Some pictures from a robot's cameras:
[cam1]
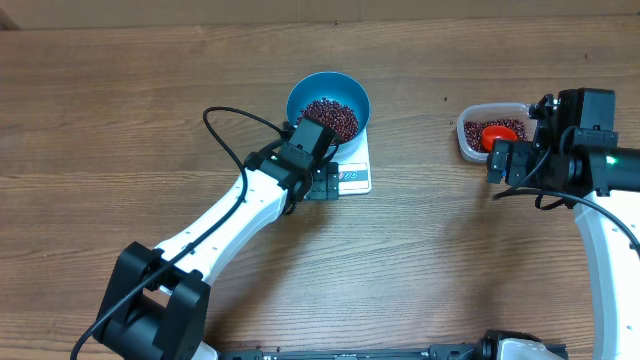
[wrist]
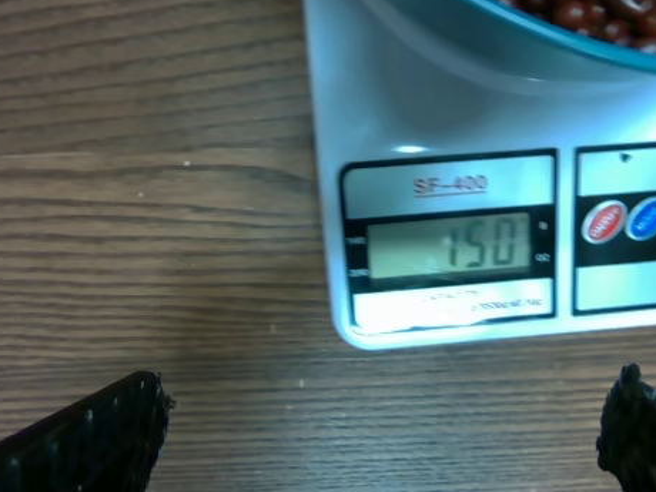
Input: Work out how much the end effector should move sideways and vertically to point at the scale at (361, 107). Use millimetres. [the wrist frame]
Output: Left: 9 mm; up: 45 mm.
